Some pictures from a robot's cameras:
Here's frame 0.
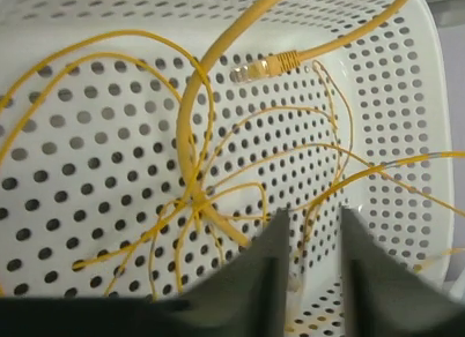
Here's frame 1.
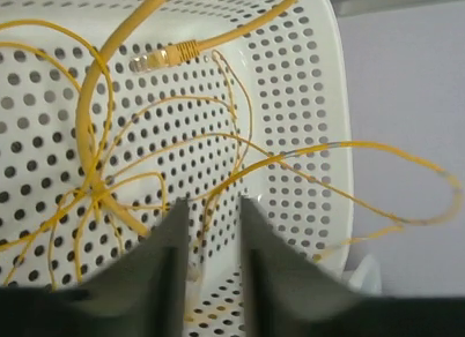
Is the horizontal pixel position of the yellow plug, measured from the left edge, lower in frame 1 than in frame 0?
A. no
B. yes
B
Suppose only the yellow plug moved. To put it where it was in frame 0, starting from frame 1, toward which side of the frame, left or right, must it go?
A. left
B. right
B
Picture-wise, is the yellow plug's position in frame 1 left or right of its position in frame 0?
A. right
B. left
B
